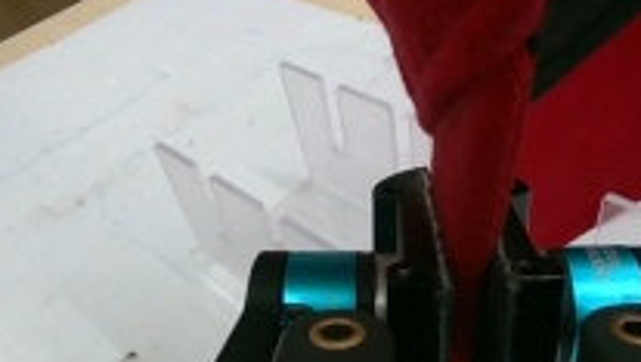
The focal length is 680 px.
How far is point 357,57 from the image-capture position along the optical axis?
41.4 centimetres

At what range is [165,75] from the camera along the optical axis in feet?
1.46

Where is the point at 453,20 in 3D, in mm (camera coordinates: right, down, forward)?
(16, -19, 79)

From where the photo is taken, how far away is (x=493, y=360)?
0.280 ft

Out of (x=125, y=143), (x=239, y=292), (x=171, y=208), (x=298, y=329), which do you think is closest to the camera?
(x=298, y=329)

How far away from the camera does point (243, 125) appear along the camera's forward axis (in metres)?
0.38

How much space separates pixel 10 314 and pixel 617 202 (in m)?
0.26

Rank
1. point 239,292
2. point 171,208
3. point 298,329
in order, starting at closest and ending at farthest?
point 298,329 < point 239,292 < point 171,208

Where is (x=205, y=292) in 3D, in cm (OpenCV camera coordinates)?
(-4.8, 4.8, 29.2)

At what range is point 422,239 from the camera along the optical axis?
0.09 meters

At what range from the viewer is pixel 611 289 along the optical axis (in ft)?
0.26

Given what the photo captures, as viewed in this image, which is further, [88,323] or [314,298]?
[88,323]

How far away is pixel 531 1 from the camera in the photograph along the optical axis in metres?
0.07

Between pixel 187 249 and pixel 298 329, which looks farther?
pixel 187 249

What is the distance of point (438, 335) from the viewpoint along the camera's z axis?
82mm

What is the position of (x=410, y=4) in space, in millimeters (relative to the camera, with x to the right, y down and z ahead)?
(11, -21, 81)

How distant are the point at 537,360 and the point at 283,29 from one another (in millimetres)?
404

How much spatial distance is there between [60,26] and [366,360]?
0.58 m

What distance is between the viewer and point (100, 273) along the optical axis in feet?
1.04

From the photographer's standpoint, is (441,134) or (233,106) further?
(233,106)

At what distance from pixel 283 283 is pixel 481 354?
0.094 ft

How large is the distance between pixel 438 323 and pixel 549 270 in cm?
1.5
